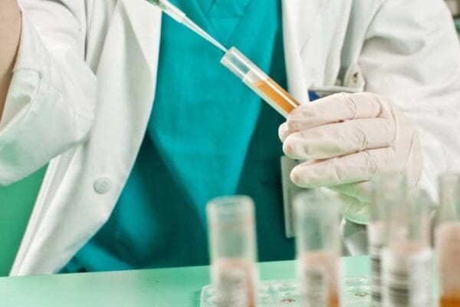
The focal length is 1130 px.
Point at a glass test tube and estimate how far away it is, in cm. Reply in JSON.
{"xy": [259, 82], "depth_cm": 84.3}
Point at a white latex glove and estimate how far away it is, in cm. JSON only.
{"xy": [351, 145], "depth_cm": 84.3}
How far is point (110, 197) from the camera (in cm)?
98.0
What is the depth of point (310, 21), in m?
1.031
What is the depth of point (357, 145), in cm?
84.9
